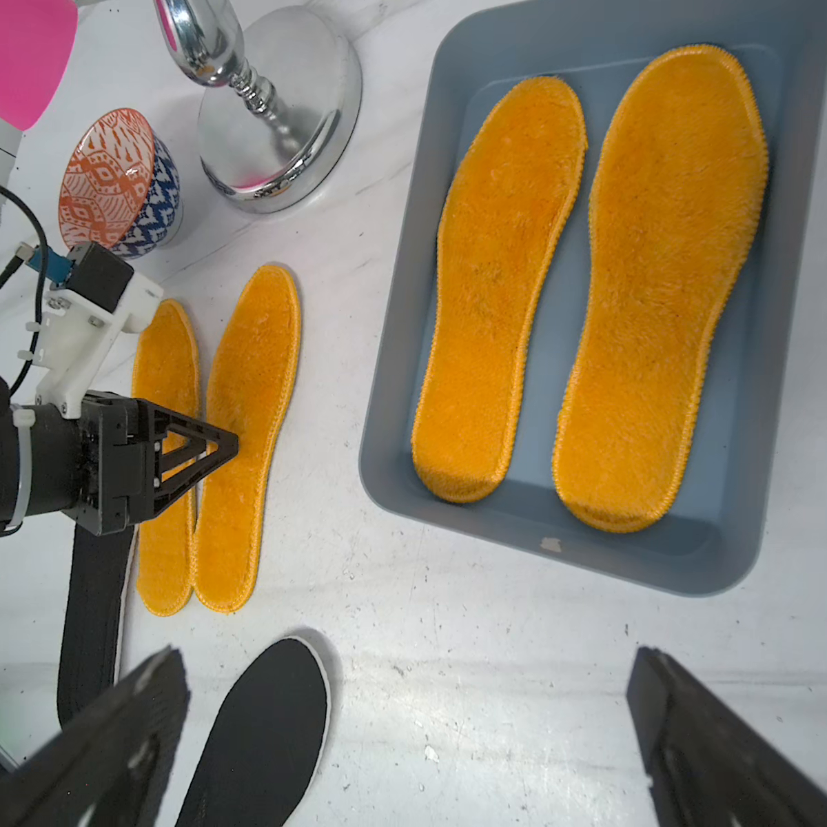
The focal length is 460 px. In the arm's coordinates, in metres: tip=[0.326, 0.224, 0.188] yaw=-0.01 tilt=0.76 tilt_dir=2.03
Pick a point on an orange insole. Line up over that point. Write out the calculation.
Orange insole: pixel (513, 194)
Spot straight below the gripper: (539, 576)
Error right in the picture ≈ -0.002 m
Error up in the picture ≈ 0.202 m
Picture right, in the arm's axes = (cos(yaw), sin(yaw)) = (cos(-0.01), sin(-0.01)) = (1.000, -0.010)
Picture up, in the arm's axes = (-sin(yaw), cos(yaw)) = (0.010, 1.000)
Move = error right × picture right + error up × picture up = -0.002 × (1.000, -0.010) + 0.202 × (0.010, 1.000) = (0.000, 0.202) m
Target = tip + move = (0.326, 0.224) + (0.000, 0.202) = (0.326, 0.426) m
Distance to move = √(0.000² + 0.202²) = 0.202 m
Lined up to begin with (within 0.02 m)? 0.202 ≥ 0.02, so no
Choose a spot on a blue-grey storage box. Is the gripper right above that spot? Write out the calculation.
Blue-grey storage box: pixel (590, 41)
Spot straight below the gripper: (539, 576)
Error right in the picture ≈ 0.046 m
Error up in the picture ≈ 0.271 m
Picture right, in the arm's axes = (cos(yaw), sin(yaw)) = (cos(-0.01), sin(-0.01)) = (1.000, -0.010)
Picture up, in the arm's axes = (-sin(yaw), cos(yaw)) = (0.010, 1.000)
Move = error right × picture right + error up × picture up = 0.046 × (1.000, -0.010) + 0.271 × (0.010, 1.000) = (0.049, 0.271) m
Target = tip + move = (0.326, 0.224) + (0.049, 0.271) = (0.375, 0.495) m
Distance to move = √(0.049² + 0.271²) = 0.275 m
Lined up (within 0.02 m)? 0.275 ≥ 0.02, so no
